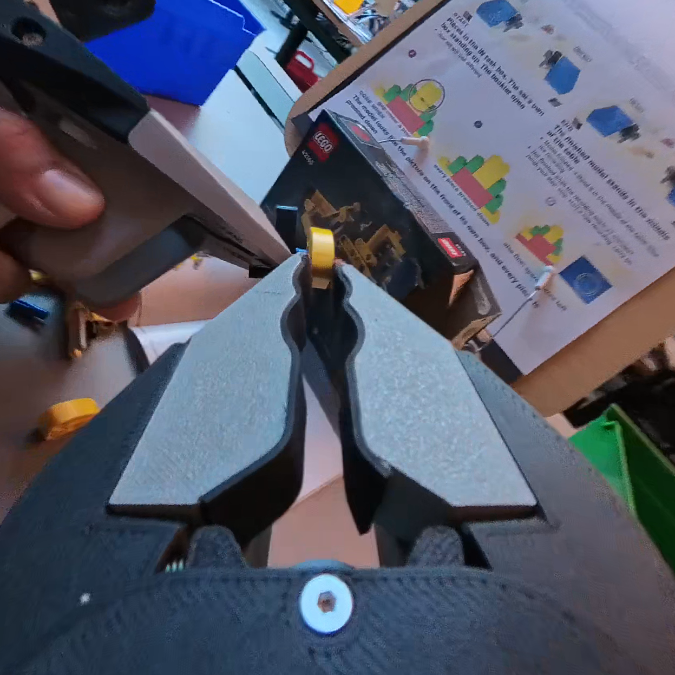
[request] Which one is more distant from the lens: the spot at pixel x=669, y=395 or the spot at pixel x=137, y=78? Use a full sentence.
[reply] Looking at the spot at pixel x=669, y=395 and the spot at pixel x=137, y=78, the one further back is the spot at pixel x=669, y=395.
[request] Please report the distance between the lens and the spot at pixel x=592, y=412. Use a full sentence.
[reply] The z-distance from the camera to the spot at pixel x=592, y=412 is 187.9 cm.
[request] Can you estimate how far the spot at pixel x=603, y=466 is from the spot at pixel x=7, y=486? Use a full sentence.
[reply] From the spot at pixel x=7, y=486 to the spot at pixel x=603, y=466 it is 34.8 cm.
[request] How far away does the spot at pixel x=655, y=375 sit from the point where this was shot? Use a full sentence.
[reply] From where the picture was taken, the spot at pixel x=655, y=375 is about 170.0 cm away.
